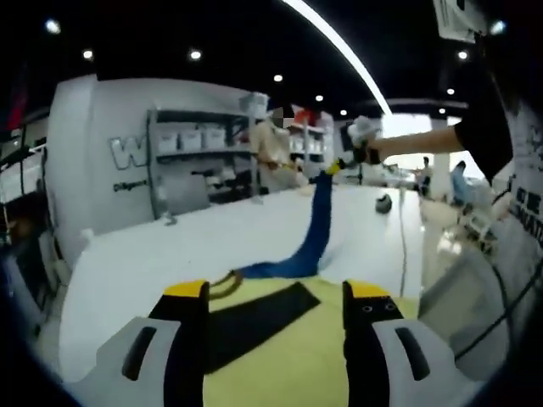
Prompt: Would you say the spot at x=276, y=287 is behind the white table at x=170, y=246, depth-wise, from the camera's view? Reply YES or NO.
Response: NO

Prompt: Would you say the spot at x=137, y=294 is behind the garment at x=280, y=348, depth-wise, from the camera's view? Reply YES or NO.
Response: YES

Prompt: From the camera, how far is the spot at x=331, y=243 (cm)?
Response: approximately 47.1 centimeters

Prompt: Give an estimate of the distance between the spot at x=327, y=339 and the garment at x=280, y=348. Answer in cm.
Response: approximately 6.9 centimeters

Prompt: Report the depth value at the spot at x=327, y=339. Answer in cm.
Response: approximately 20.2 centimeters

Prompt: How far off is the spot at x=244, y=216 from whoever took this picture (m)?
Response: approximately 0.693 meters

